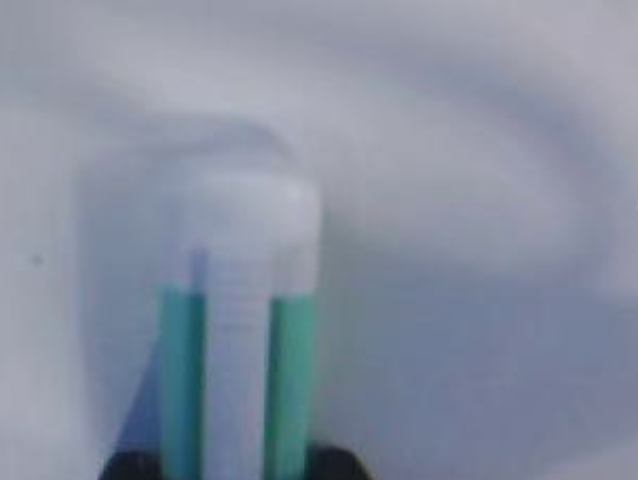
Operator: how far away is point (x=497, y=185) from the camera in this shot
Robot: 108 millimeters
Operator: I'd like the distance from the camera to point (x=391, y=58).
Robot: 103 millimeters
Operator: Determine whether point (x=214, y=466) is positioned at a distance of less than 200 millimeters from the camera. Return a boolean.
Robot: True
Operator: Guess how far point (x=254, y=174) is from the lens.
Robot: 105 millimeters
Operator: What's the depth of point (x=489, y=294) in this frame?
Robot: 111 millimeters
